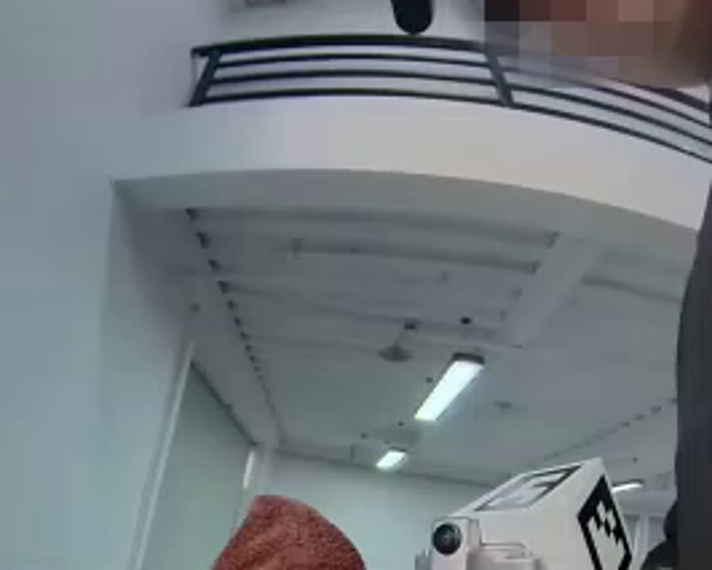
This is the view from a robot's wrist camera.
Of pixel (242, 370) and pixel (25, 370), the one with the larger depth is pixel (242, 370).
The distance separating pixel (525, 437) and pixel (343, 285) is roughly 2.4 metres.
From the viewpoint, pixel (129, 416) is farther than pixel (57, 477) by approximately 0.5 metres.
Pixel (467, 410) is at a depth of 3.3 metres.
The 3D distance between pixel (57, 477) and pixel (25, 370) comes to 0.4 metres.
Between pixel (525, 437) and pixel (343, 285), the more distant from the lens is pixel (525, 437).
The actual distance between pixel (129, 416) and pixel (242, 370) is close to 1.6 metres.
